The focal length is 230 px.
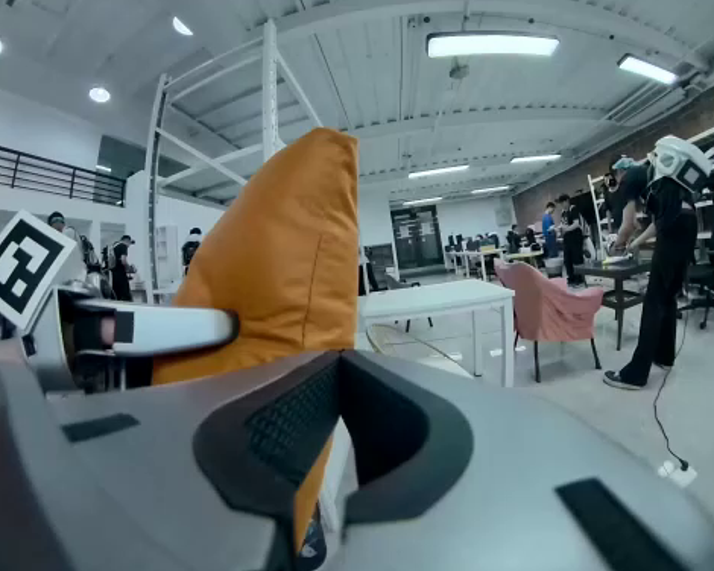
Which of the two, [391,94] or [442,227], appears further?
[442,227]

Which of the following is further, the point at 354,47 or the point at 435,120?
the point at 435,120

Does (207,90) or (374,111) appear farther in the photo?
(374,111)

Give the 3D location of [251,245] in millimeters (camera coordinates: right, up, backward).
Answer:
(-77, 28, -156)

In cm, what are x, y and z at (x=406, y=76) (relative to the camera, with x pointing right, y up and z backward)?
(57.0, 221.5, -184.4)

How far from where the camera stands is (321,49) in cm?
137.6

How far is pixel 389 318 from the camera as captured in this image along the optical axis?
48.12 inches

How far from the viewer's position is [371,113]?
2506 mm

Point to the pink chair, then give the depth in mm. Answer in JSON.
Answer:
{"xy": [553, 307], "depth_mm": 1317}

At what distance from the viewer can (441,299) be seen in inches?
48.48

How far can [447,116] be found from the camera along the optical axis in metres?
2.600

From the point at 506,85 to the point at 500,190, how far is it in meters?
3.253

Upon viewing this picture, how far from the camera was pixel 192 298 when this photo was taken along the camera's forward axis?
0.156m

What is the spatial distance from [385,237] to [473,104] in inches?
124.46

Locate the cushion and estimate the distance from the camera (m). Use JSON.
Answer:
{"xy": [275, 261], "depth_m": 0.157}

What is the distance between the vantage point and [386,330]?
123.31 inches

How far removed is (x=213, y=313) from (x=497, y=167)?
604.2cm

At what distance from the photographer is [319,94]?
6.638 feet

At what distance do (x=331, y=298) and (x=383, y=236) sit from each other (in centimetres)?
502.0
